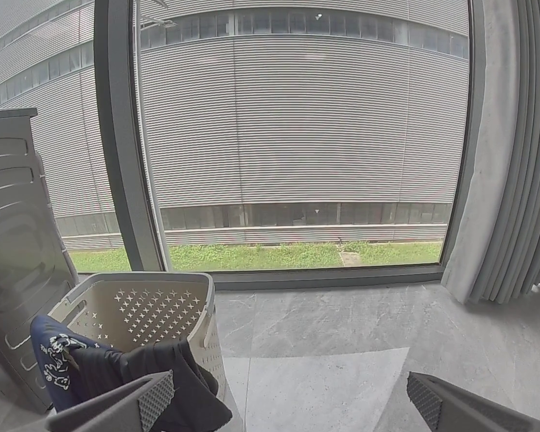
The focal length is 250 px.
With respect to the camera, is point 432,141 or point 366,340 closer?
point 366,340

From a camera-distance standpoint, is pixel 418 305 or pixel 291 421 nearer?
pixel 291 421

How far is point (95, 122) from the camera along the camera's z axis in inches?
37.41

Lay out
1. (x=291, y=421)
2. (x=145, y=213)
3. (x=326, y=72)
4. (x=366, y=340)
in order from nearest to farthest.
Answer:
(x=291, y=421) < (x=366, y=340) < (x=326, y=72) < (x=145, y=213)

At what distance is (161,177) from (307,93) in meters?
0.69

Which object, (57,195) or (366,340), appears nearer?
(366,340)

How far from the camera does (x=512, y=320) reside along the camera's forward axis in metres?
0.75

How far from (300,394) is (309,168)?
0.83 meters

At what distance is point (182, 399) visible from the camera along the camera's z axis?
1.177ft

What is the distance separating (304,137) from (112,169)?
0.75 meters

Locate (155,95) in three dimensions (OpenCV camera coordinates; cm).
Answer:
(-46.5, -49.8, 94.9)

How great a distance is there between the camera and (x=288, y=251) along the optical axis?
1.17 m

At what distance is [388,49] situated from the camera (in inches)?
34.45

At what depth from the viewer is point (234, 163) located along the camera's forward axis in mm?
1041

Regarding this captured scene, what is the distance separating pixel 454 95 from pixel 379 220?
0.68m

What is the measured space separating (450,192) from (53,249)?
162.1 cm

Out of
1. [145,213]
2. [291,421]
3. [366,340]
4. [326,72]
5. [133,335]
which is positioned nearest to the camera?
[291,421]

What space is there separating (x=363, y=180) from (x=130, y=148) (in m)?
0.97

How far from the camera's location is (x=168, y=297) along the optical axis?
2.046 ft

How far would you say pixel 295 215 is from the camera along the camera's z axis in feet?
3.64

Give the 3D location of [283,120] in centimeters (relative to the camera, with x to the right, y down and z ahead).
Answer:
(5.0, -37.8, 98.4)

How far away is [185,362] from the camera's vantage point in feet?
1.19

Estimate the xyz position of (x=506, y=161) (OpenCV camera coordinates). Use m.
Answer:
(0.830, -0.224, 0.684)
